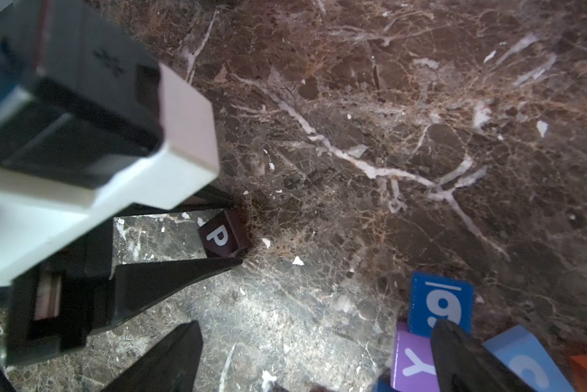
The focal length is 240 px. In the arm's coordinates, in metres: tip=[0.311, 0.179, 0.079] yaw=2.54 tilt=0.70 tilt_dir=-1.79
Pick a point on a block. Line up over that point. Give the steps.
Block: pixel (441, 297)
Where the gripper would land: (344, 299)
Error right in the picture ≈ 0.057 m
Error up in the picture ≈ 0.007 m
Picture right, in the arm's axes = (cos(yaw), sin(yaw)) = (cos(2.54), sin(2.54)) = (-0.824, 0.566)
Picture up, in the arm's axes = (-sin(yaw), cos(yaw)) = (-0.566, -0.824)
Move = error right · picture right + error up · picture up = 0.057 · (-0.824, 0.566) + 0.007 · (-0.566, -0.824) = (-0.051, 0.026) m
Target = tip + move = (0.311, 0.179) + (-0.051, 0.026) = (0.260, 0.205) m
Length of the move = √((-0.051)² + 0.026²) = 0.057 m
Lined up before moving (within 0.02 m)? 0.057 ≥ 0.02, so no
